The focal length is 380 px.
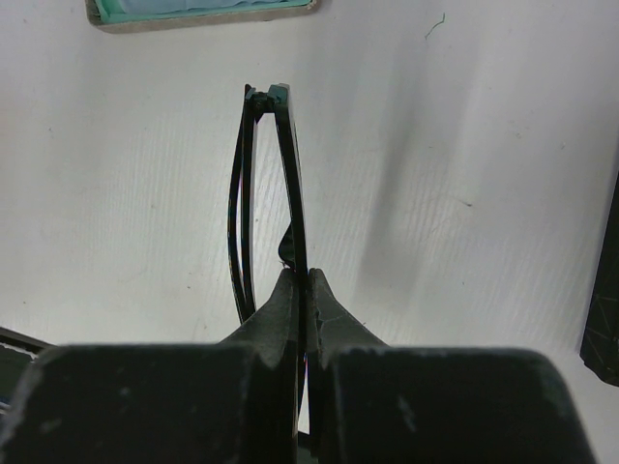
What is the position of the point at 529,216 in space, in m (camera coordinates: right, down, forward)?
(0.139, -0.011, 0.237)

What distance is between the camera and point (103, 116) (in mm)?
286

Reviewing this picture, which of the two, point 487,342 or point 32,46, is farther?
point 32,46

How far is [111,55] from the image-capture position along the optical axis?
275mm

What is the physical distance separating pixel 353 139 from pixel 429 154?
0.165 ft

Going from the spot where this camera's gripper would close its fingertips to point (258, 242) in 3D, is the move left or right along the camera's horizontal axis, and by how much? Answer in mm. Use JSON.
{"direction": "left", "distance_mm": 35}

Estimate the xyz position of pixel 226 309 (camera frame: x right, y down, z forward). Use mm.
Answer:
(-65, 60, 295)

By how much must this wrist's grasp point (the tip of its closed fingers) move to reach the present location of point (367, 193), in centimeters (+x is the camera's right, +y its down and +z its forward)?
(4.1, -4.3, 10.6)

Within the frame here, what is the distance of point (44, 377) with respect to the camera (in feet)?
0.107

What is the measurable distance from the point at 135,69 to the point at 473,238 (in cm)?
26.6

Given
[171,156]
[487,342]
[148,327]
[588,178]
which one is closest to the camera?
[588,178]

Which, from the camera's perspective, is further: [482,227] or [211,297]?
[211,297]

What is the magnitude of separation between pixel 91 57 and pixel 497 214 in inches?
12.19

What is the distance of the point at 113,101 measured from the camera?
28.2cm

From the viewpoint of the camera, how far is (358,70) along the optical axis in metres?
0.242

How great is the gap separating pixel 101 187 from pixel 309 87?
182mm

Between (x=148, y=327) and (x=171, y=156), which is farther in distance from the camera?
(x=148, y=327)

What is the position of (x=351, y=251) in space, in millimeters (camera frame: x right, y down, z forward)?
(30, 13, 265)

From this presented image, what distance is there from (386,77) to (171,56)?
0.151 meters

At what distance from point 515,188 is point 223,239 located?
0.662 ft

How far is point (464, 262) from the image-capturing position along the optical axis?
0.822ft

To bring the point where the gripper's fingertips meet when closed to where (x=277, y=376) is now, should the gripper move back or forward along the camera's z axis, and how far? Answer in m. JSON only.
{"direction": "back", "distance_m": 0.105}

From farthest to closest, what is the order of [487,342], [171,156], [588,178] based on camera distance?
[171,156]
[487,342]
[588,178]

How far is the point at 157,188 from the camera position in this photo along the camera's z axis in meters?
0.288

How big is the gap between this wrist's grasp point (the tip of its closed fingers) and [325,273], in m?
0.124

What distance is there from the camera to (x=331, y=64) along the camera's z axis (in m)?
0.244

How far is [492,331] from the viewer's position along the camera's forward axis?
10.05 inches
